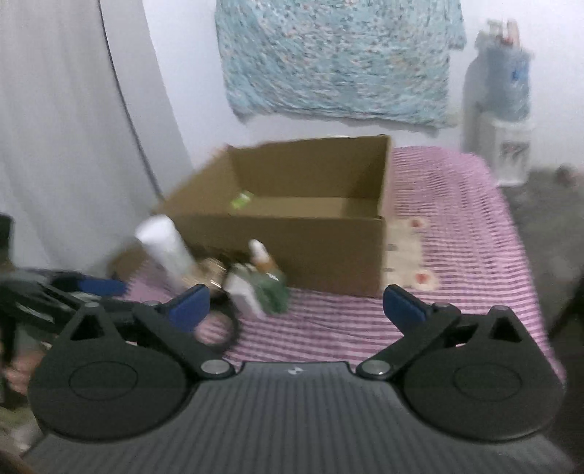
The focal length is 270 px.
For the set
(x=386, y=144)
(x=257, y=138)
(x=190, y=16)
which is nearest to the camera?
(x=386, y=144)

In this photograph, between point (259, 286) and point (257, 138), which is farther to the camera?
point (257, 138)

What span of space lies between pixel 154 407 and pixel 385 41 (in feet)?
4.998

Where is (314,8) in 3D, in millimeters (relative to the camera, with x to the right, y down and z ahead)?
(78, -1130, 1066)

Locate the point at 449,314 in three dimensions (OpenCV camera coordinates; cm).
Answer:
(5.0, 2.9, 7.8)

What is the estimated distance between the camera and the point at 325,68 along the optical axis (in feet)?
4.157

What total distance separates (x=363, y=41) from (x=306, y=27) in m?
0.302

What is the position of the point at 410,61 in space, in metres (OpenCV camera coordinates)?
(0.577, -0.861, 1.128)

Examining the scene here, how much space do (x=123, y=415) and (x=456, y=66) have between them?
160.9cm

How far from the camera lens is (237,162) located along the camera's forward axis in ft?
1.718

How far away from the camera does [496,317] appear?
0.228 feet

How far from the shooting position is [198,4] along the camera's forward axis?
3.309 feet

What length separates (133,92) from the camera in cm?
94.7

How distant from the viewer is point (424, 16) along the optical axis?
0.944 meters

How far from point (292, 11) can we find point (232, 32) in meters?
0.358

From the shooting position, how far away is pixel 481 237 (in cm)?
37.0

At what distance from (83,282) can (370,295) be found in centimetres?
35.4

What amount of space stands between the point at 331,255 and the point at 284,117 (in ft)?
4.505

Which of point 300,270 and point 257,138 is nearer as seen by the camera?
point 300,270

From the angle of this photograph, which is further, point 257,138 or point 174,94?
point 257,138

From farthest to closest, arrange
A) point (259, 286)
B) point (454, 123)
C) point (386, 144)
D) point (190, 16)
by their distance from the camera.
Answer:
point (454, 123) > point (190, 16) > point (386, 144) > point (259, 286)

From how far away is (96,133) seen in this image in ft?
3.005

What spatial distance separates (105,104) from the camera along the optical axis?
0.915m
